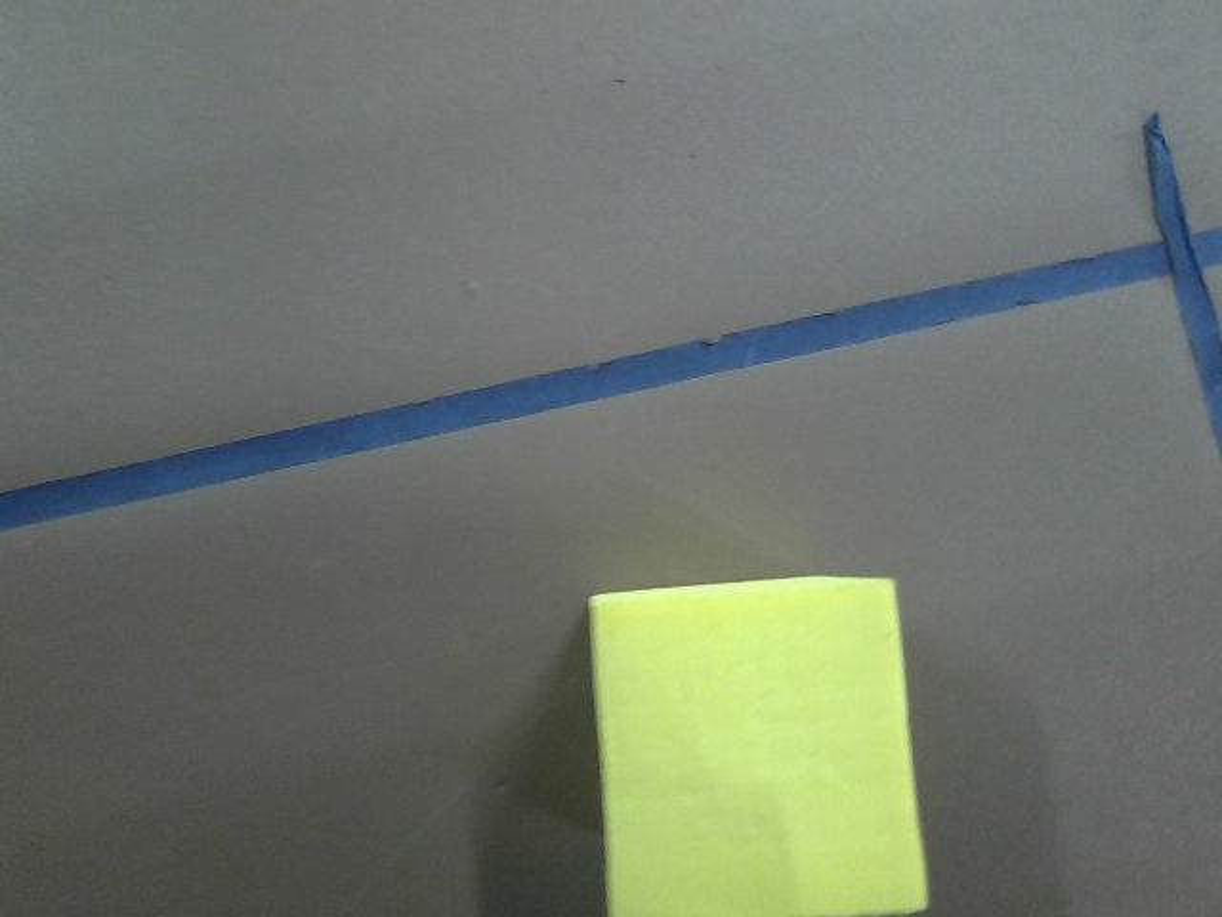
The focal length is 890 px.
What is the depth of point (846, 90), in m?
0.248
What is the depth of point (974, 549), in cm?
23.6
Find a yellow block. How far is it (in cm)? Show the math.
Position in the image: (753, 698)
Edge pixels: (601, 760), (908, 742)
Apparent span = √((908 - 601)² + (760 - 742)²) = 308 px
Physical span ≈ 5.9 cm
Distance = focal length · physical span / apparent span = 890 · 5.9 / 308 = 17.0 cm
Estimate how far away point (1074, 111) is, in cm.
25.0
